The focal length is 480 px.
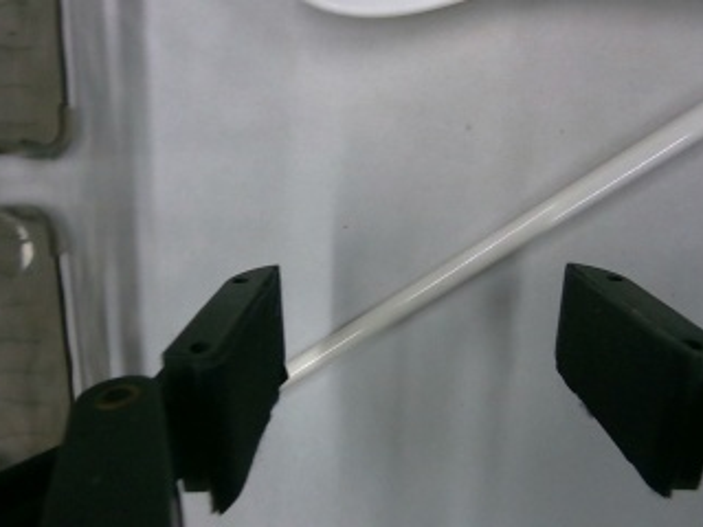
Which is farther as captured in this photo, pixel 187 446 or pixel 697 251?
pixel 697 251

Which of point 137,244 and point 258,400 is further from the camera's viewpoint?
point 137,244

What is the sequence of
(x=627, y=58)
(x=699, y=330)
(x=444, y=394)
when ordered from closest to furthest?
(x=699, y=330), (x=627, y=58), (x=444, y=394)

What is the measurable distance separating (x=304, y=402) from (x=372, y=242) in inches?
2.00

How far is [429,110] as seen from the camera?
0.391ft

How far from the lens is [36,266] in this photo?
135 millimetres

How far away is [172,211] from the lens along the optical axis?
13.8cm

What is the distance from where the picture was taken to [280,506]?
146mm

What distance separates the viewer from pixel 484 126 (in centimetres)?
11.7

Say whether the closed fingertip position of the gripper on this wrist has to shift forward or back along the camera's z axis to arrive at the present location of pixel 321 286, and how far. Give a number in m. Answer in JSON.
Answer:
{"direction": "forward", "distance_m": 0.020}

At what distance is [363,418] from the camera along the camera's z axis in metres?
0.136

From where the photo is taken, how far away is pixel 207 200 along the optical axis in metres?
0.135

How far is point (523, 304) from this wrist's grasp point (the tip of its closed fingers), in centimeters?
3.0

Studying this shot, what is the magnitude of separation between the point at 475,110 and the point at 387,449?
0.096 meters

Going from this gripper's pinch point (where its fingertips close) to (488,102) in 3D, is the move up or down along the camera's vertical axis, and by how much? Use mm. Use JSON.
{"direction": "up", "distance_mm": 48}

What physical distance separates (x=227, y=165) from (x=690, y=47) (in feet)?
0.388

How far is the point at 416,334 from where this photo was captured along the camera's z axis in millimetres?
129

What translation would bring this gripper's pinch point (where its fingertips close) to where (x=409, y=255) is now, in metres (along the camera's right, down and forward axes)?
(-0.002, -0.010, 0.014)

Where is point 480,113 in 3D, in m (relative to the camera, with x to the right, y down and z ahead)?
(0.032, -0.038, 0.117)

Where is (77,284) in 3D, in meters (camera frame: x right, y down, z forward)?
(-0.081, 0.006, 0.147)

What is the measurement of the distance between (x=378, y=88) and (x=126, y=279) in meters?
0.091

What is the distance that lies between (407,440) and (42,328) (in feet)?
0.347

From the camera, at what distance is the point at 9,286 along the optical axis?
12.7 centimetres

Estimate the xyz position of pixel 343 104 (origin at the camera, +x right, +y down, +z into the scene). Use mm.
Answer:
(-2, -41, 123)

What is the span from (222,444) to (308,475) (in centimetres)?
8.4

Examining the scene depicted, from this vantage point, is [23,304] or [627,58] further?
[23,304]

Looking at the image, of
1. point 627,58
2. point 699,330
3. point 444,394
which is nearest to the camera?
point 699,330
